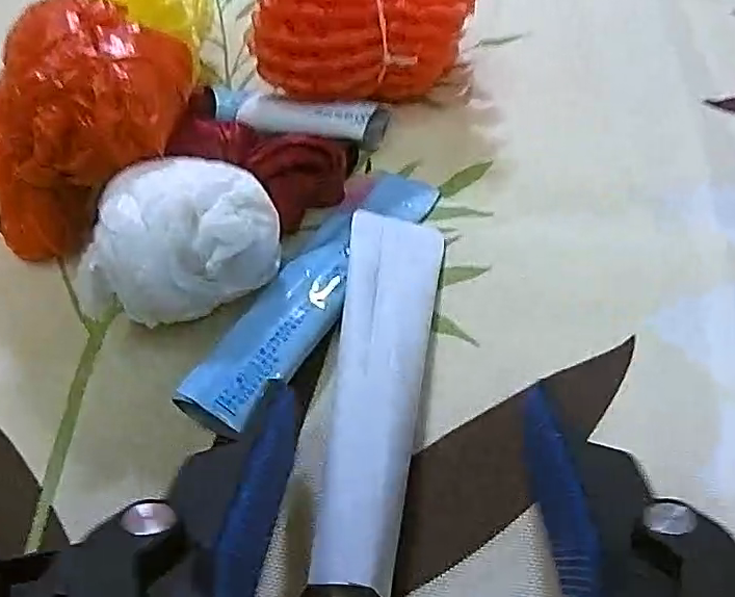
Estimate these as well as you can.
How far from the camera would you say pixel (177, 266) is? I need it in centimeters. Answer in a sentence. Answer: The distance between the lens and pixel (177, 266) is 13.2cm.
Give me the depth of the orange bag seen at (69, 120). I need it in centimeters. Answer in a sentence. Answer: The orange bag seen at (69, 120) has a depth from the camera of 12.8cm.
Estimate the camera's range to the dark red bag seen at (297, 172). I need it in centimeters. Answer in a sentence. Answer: The depth of the dark red bag seen at (297, 172) is 16.0cm.
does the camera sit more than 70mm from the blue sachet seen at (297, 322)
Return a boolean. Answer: true
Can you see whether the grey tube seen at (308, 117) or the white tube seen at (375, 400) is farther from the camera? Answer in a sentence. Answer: Given the grey tube seen at (308, 117) and the white tube seen at (375, 400), the farther one from the lens is the grey tube.
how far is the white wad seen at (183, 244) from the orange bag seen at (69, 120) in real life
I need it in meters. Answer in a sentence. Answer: Measured in 3D, the distance from the orange bag seen at (69, 120) to the white wad seen at (183, 244) is 0.040m.
